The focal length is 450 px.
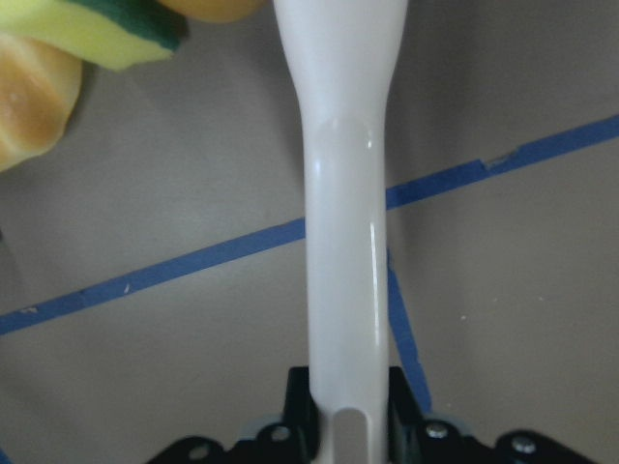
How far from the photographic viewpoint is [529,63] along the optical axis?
18.0cm

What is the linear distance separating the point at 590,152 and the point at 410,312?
0.353 feet

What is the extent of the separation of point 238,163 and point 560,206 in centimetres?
14.6

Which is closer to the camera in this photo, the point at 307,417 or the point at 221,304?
the point at 307,417

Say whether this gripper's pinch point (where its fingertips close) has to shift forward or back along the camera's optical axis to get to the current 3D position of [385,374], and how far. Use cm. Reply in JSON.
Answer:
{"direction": "back", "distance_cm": 2.3}

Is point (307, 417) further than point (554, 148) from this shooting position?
No

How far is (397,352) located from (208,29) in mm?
174

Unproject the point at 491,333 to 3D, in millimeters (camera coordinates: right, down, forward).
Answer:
(92, 51, 229)

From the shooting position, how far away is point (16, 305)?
0.216 m

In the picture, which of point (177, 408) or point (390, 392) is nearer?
point (390, 392)

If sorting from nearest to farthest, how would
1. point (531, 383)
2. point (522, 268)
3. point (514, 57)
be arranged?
point (514, 57)
point (522, 268)
point (531, 383)

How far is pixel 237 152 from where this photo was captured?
190mm

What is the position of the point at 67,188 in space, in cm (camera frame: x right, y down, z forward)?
(-10.6, -2.0, 19.5)

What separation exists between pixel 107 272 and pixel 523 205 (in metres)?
0.194

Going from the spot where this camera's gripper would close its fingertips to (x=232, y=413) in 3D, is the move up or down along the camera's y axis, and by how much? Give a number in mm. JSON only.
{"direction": "down", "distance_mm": 40}

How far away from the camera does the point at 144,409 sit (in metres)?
0.242

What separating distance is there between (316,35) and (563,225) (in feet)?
0.489

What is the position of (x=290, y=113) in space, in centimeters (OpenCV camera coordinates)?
(-0.8, -4.9, 18.5)

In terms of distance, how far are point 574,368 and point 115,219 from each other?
0.244 metres

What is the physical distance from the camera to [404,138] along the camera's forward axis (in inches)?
7.48

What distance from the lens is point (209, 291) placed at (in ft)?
0.708

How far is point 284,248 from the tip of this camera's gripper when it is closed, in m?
0.074

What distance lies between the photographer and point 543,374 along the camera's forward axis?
9.46 inches

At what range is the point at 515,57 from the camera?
179mm

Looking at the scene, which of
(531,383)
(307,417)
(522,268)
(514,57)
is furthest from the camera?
(531,383)

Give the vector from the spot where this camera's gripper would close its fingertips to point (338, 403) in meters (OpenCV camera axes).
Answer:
(-0.004, -0.007, -0.026)

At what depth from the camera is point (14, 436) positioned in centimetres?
24.8
